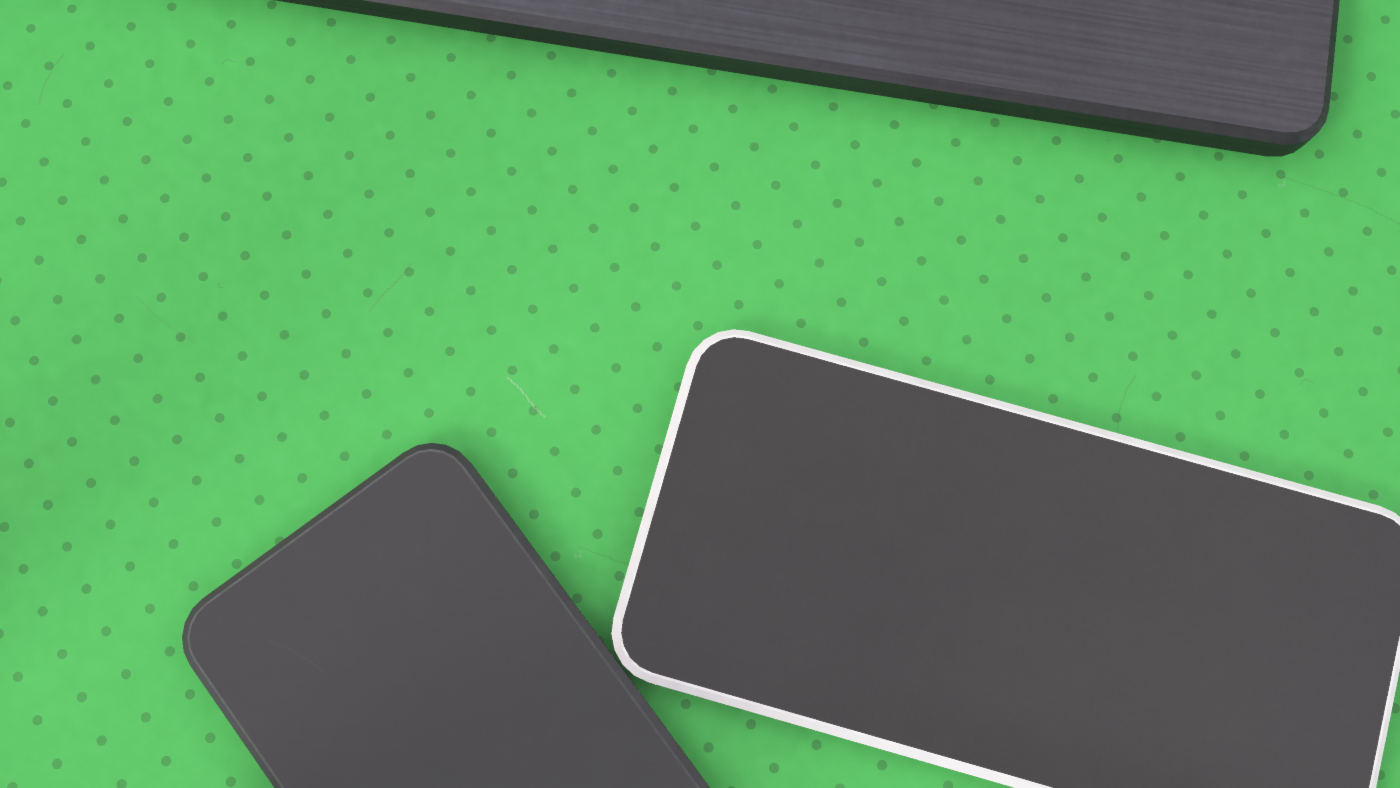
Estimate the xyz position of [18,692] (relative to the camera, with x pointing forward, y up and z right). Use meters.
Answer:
(0.334, -0.061, -0.139)

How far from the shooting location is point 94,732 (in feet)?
1.091

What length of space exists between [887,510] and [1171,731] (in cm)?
7.1

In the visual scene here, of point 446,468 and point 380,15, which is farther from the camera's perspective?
point 380,15

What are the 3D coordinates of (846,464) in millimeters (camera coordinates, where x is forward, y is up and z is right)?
(335, -14, 30)

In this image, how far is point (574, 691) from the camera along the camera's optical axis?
1.071ft

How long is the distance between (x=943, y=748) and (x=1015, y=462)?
60mm

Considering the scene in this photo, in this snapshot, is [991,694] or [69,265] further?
[69,265]

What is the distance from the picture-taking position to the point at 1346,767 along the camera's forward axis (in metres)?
0.325

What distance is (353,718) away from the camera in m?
0.325

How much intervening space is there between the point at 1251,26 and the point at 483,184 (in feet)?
0.551

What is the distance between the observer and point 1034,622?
330 mm

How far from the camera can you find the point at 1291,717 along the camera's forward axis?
326mm

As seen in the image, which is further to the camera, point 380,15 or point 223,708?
point 380,15

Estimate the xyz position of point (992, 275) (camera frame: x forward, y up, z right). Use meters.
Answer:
(0.351, 0.025, 0.063)

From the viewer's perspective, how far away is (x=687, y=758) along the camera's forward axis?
12.83 inches

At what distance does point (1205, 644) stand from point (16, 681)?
9.51 inches

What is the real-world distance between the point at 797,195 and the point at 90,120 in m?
0.155

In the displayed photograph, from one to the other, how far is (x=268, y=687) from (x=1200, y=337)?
20.7 cm

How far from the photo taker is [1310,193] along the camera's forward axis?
1.165 ft

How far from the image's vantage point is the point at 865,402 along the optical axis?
1.107 feet
